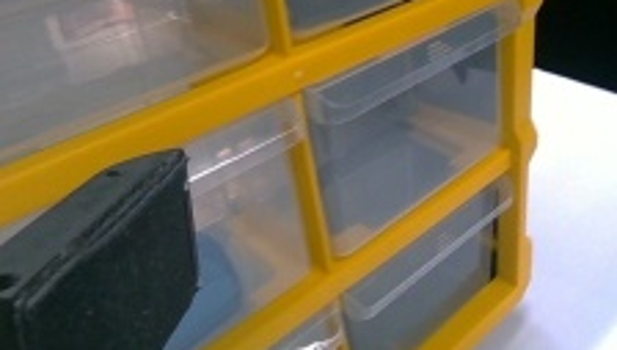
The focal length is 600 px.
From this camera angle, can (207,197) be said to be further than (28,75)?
Yes

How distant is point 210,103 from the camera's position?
0.604 ft

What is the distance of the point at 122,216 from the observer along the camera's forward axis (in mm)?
83

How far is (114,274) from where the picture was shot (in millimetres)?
80

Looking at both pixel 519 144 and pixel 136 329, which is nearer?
pixel 136 329

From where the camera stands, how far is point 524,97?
0.29 m

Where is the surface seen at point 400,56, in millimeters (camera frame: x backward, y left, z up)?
(-222, -35, 45)

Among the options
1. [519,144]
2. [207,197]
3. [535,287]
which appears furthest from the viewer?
[535,287]

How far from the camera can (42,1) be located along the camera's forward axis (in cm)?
15.7

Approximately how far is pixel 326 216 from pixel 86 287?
0.17 metres

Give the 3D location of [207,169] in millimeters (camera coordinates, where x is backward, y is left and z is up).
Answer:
(-190, 30, 2)

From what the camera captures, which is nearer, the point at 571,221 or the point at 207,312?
the point at 207,312

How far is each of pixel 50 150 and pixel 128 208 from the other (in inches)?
3.70

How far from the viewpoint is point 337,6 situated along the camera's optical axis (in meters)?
0.21

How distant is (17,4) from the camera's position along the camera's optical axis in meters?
0.15

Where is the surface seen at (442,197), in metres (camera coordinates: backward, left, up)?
(-0.278, -0.063, -0.010)

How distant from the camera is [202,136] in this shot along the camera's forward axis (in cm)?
18.6

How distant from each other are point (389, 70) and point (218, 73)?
65 mm

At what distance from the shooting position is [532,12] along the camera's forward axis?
0.26 metres

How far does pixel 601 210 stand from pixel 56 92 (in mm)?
385

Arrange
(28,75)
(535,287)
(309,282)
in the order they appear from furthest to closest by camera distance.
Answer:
(535,287), (309,282), (28,75)

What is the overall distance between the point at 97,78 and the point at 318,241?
0.11m

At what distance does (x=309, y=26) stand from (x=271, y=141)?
0.137 ft
